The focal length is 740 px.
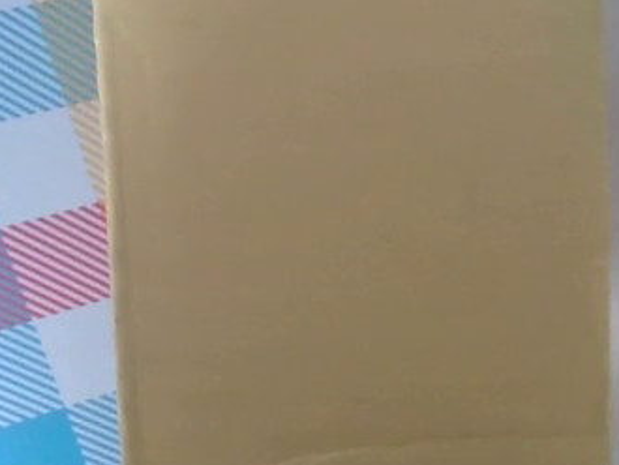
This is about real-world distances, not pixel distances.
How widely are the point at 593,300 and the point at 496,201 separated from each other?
12mm

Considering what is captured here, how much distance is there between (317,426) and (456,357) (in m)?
0.013

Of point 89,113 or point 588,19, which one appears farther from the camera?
point 89,113

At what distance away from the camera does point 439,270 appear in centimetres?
6.0

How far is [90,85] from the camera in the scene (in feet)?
2.246

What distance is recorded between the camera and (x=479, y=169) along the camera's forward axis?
60mm

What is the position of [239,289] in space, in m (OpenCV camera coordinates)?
(-0.006, 0.005, 0.061)

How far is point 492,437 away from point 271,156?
0.097ft

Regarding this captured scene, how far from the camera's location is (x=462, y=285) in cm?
6.0

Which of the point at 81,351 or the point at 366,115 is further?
the point at 81,351

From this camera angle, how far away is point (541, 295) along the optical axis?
2.35 inches

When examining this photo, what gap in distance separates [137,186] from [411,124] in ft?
0.075

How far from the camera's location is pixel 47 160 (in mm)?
678

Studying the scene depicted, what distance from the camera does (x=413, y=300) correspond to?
0.198ft

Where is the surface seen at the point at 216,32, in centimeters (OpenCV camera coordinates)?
(-0.7, -1.6, 6.2)

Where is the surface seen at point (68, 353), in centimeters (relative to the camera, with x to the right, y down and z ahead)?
(-22.2, 11.3, 68.9)

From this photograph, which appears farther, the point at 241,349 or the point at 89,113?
the point at 89,113

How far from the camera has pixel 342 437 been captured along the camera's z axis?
0.198ft

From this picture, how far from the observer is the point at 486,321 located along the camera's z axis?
60 millimetres
